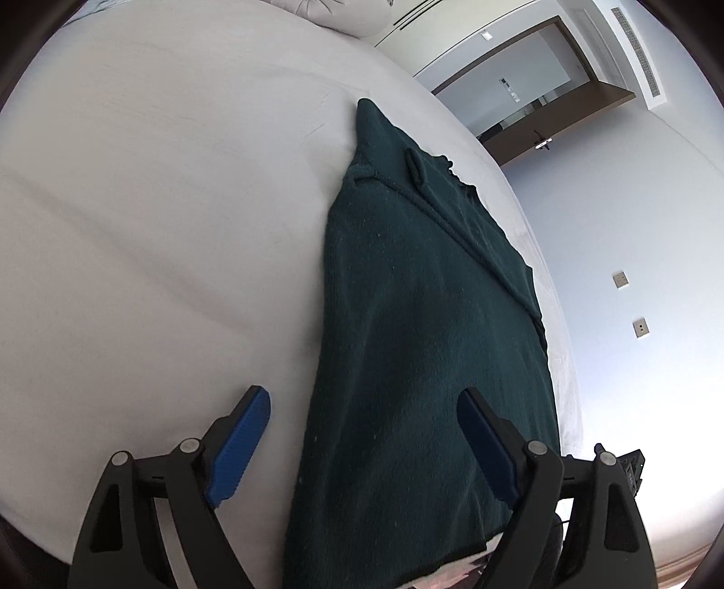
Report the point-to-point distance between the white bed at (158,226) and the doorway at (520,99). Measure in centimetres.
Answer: 418.4
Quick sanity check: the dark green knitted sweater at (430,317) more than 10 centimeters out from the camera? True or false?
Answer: True
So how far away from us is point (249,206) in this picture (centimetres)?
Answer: 15.1
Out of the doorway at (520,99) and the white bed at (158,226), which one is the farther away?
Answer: doorway
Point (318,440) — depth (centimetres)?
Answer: 12.0
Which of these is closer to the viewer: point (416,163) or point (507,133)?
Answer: point (416,163)
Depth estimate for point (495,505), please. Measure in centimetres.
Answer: 18.5
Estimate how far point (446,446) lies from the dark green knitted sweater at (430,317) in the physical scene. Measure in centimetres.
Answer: 10.1
